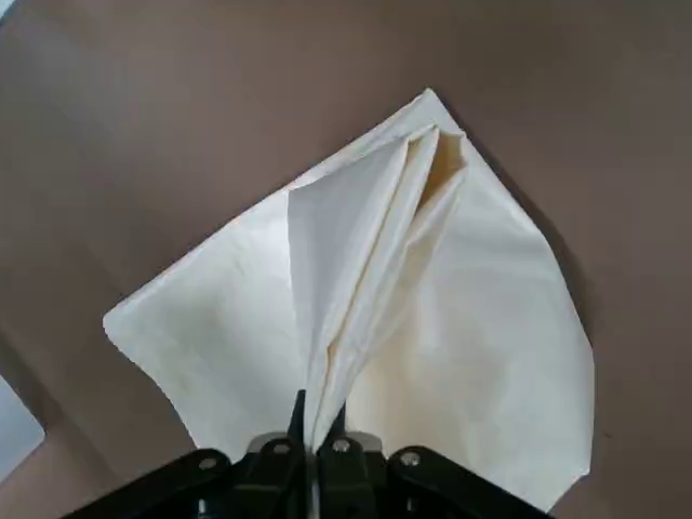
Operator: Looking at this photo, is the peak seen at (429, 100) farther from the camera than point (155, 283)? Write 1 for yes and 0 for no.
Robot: 0
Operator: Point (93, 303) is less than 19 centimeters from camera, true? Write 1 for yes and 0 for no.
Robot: 0
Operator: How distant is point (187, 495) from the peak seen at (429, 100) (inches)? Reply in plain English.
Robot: The 3D distance between the peak seen at (429, 100) and point (187, 495) comes to 12.4 inches.
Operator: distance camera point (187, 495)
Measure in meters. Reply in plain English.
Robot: From the lens, point (187, 495) is about 0.094 meters away.
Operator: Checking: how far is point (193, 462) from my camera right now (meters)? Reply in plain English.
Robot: The distance between the lens and point (193, 462) is 0.102 meters.
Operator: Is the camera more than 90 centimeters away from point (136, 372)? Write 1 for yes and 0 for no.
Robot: 0
